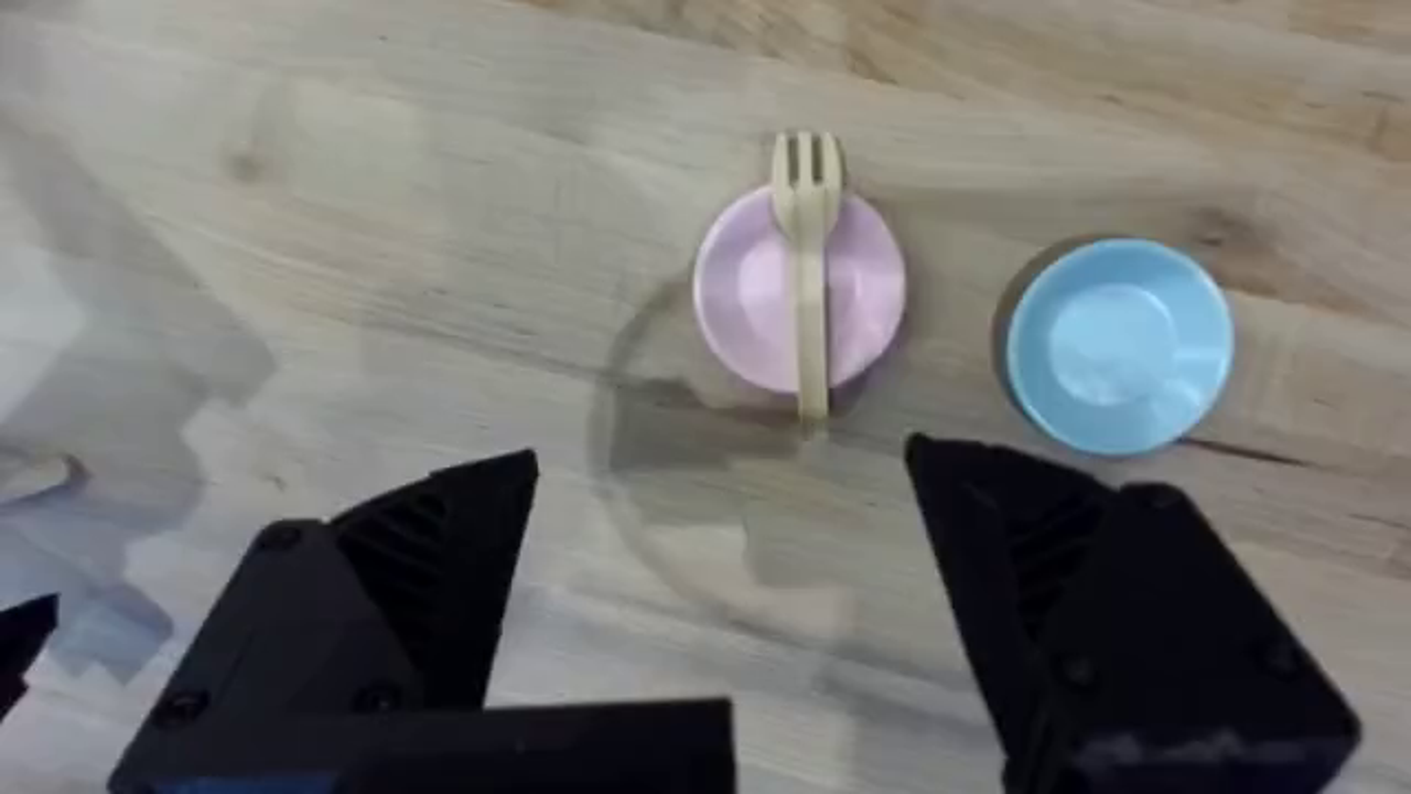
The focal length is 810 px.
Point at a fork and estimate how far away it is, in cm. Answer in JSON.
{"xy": [805, 263], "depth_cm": 30.3}
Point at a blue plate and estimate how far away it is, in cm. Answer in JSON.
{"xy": [1118, 345], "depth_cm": 29.8}
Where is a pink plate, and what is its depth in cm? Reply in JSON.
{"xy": [759, 287], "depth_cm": 30.8}
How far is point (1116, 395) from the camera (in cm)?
30.0
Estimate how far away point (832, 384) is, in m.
0.307
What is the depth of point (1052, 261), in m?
0.302
